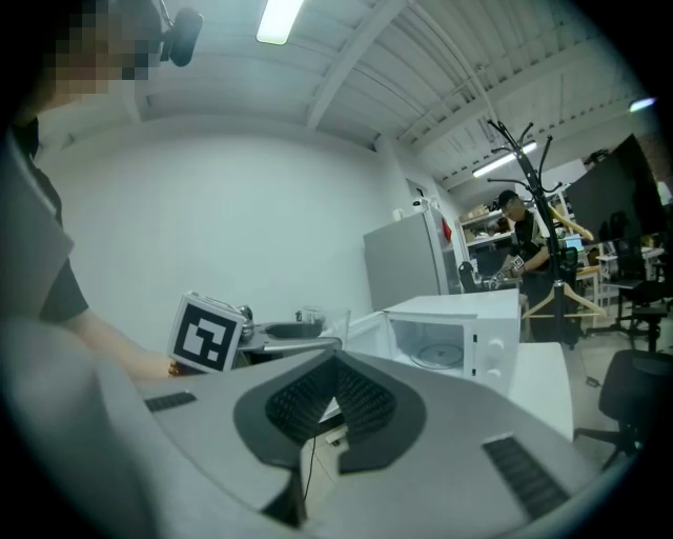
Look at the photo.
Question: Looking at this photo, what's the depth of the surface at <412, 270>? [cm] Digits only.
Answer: 93.5

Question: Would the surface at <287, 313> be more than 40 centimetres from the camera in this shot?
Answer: Yes

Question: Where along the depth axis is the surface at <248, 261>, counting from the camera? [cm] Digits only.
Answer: 88.0

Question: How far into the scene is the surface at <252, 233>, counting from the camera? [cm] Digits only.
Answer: 91.7

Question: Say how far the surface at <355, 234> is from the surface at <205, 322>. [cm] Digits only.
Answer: 126.7

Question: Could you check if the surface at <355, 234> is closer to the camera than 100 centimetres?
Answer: No

